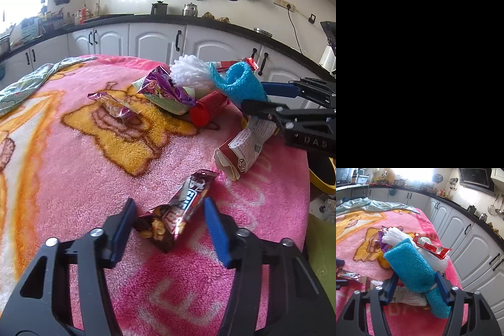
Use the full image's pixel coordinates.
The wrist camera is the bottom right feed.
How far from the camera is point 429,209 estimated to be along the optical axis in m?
1.43

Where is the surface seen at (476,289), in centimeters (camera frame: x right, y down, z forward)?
(51.3, 33.4, 51.7)

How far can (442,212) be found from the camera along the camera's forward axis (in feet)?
3.45

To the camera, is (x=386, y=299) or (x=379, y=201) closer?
(x=386, y=299)

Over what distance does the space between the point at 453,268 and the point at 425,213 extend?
1.59m

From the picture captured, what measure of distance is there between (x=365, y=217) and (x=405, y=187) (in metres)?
1.60

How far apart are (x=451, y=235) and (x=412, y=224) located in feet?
2.23

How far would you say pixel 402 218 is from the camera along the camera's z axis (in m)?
0.38

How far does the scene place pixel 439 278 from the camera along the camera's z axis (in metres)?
0.10

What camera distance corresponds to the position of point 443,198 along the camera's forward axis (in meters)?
1.03

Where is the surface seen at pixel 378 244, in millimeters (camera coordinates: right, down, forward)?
(-122, -23, 210)

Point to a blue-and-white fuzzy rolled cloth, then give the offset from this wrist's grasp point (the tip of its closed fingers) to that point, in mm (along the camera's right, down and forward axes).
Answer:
[412, 266], offset (-6, -20, -29)

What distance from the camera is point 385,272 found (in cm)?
16.1

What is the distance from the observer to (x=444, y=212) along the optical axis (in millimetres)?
1004

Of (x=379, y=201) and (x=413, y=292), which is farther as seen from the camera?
(x=379, y=201)

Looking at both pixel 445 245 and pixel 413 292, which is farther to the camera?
pixel 445 245

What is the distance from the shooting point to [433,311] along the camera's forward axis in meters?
0.10

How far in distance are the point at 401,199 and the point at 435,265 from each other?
160.2 centimetres
